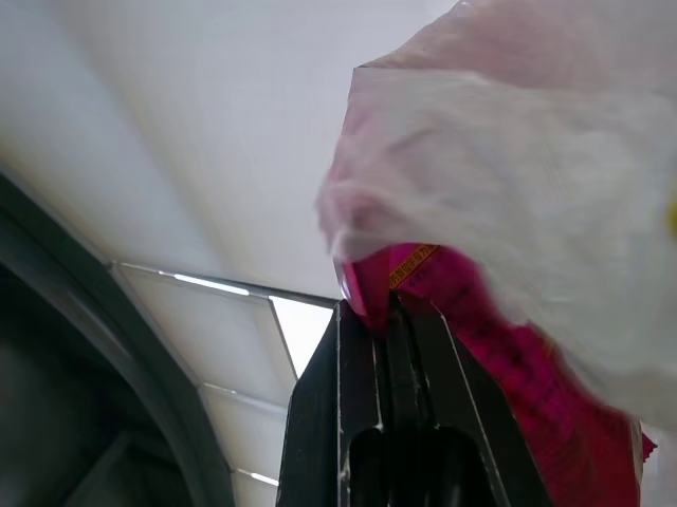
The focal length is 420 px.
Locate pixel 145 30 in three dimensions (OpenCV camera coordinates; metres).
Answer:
(-0.365, -0.425, 0.786)

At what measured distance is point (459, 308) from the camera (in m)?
0.112

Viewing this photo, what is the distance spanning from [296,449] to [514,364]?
0.254 ft

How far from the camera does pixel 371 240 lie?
8.0cm

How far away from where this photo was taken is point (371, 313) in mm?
76

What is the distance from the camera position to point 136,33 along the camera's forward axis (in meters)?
0.792

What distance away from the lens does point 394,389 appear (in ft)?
0.217

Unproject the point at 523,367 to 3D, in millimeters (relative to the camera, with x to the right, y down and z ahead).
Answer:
(52, 32, 115)

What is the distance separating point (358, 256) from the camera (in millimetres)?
79

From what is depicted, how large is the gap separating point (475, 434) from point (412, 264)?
0.167 feet

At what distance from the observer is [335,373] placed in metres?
0.070

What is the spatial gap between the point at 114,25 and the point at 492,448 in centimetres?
98.2

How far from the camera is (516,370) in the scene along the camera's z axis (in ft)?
0.376

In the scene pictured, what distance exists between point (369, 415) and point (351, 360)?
0.43 inches

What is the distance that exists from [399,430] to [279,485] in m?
0.019

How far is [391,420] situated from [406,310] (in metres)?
0.023

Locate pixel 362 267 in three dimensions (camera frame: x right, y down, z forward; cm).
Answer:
(0.5, 0.3, 7.9)

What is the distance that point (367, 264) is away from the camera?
0.079m
